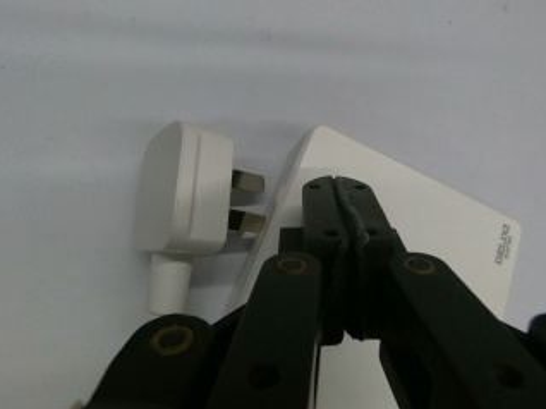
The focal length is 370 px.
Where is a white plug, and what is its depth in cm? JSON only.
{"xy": [184, 215], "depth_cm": 9.5}
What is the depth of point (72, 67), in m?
0.125
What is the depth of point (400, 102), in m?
0.157
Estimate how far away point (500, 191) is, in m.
0.162
